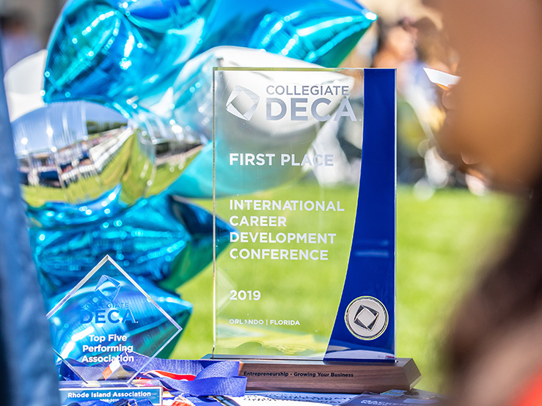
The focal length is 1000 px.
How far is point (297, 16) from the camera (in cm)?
91.4
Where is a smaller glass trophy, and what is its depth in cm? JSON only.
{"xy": [108, 336], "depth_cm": 87.8}
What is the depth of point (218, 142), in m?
0.872
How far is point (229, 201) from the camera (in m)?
0.876
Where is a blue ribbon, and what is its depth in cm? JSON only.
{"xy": [193, 388], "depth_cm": 85.9}
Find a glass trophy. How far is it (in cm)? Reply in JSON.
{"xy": [304, 216], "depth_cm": 87.2}
